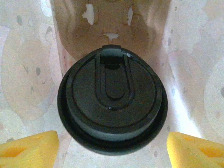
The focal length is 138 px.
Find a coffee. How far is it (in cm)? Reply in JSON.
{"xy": [112, 105], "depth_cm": 9.2}
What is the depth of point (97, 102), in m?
0.093
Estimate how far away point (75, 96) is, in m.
0.096
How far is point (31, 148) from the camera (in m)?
0.067
